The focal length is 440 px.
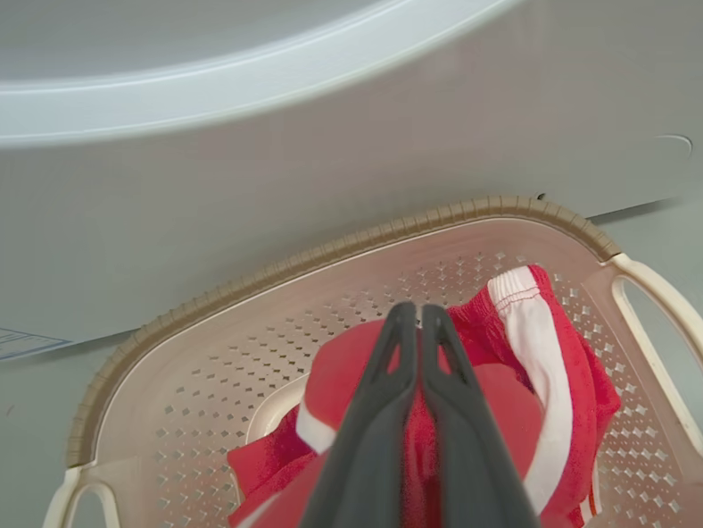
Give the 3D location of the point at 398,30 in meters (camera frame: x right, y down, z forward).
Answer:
(0.017, -0.085, 0.160)

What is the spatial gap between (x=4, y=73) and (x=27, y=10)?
0.034m

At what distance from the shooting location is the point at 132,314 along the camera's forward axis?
0.988 feet

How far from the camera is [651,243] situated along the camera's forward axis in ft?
1.225

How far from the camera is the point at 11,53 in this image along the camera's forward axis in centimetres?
16.3

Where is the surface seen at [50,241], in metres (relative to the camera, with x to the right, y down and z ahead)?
(-0.135, -0.010, 0.219)

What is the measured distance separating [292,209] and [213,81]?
0.254ft

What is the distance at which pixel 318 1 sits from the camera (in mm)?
154

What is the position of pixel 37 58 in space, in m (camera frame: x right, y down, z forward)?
(-0.108, -0.071, 0.168)

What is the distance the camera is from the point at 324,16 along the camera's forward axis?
0.529 feet

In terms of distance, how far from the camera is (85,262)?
0.240m

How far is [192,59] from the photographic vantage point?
175 millimetres

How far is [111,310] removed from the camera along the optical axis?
290 millimetres

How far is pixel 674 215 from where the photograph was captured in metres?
0.383

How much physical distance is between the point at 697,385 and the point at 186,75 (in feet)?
1.406
